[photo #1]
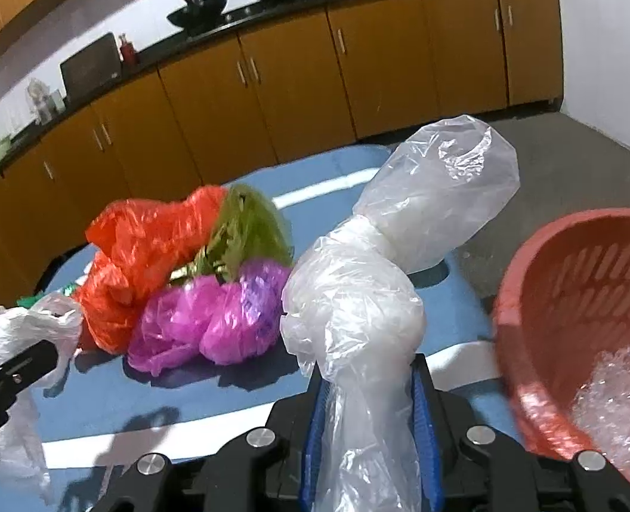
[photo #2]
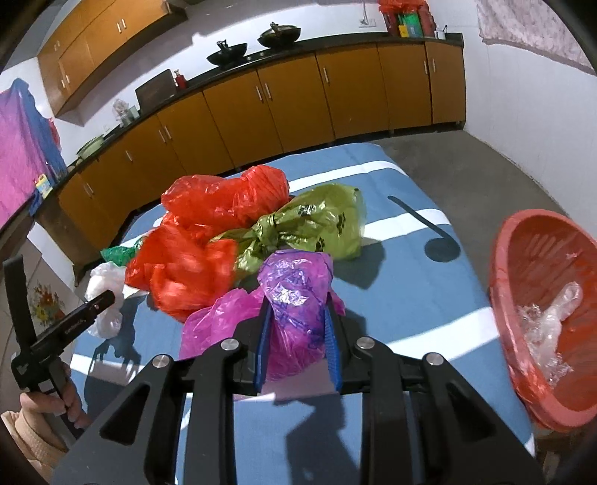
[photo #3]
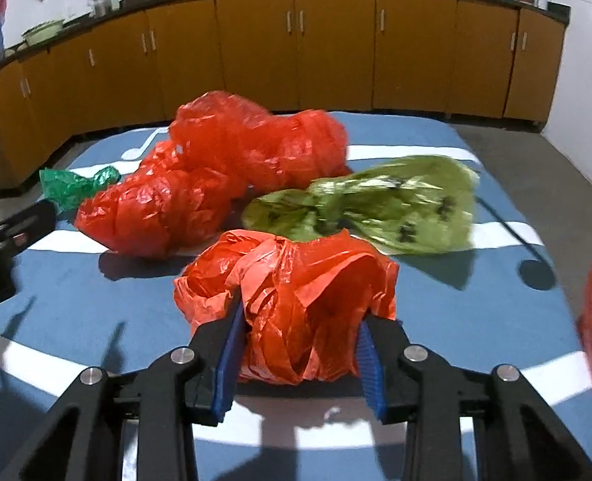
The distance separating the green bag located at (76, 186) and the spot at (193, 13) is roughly one hundred thirty-seven centimetres.
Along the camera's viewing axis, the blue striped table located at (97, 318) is nineteen centimetres out.
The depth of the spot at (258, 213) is twenty centimetres.
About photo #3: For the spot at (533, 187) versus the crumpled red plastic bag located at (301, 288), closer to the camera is the crumpled red plastic bag located at (301, 288).
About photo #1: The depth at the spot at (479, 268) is ninety-one centimetres.
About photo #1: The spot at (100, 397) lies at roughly twenty-six centimetres from the camera.
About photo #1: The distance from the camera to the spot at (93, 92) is one hundred thirty-four centimetres.
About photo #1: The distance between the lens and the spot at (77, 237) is one hundred seventy-five centimetres.
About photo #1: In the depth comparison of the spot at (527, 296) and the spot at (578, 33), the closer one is the spot at (527, 296).
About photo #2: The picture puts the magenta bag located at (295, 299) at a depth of eleven centimetres.
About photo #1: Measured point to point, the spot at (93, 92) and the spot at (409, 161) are one hundred seventy-seven centimetres apart.
